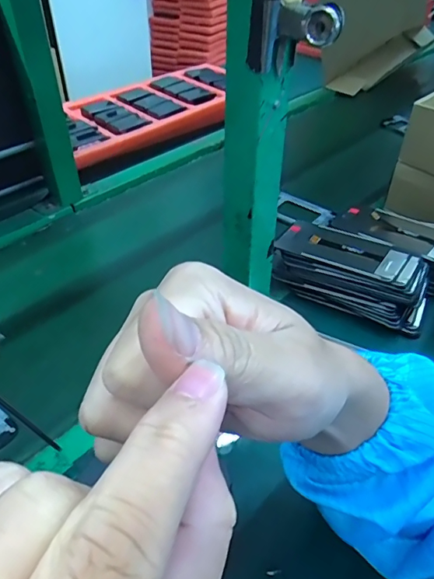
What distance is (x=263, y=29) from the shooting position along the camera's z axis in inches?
13.53

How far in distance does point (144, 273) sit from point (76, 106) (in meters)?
0.504

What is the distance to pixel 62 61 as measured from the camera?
1.837 meters

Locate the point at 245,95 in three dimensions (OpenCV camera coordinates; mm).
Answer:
(24, -164, 387)

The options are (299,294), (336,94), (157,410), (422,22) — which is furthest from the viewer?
(422,22)

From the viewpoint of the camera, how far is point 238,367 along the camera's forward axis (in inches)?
4.96

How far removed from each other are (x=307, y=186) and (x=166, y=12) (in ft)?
5.546

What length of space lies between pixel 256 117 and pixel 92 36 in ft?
5.758

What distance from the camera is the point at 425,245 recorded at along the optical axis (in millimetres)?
589

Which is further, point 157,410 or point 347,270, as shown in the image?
point 347,270

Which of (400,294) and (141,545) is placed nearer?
(141,545)

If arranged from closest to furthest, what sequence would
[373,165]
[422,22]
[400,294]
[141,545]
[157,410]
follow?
[141,545] < [157,410] < [400,294] < [373,165] < [422,22]

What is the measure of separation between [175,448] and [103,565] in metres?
0.023

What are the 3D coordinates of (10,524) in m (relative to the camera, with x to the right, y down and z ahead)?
(-0.038, 0.044, 0.085)

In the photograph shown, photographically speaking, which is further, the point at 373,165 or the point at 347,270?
the point at 373,165

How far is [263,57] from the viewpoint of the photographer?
35.6cm

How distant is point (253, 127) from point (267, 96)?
0.030 meters

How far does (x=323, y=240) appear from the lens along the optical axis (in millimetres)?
586

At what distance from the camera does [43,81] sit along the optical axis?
65.3 centimetres

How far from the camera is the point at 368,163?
39.62 inches

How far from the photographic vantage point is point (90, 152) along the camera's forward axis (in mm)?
844

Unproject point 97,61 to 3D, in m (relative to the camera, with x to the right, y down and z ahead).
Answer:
(-0.488, -0.934, 1.878)

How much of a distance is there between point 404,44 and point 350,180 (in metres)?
0.545
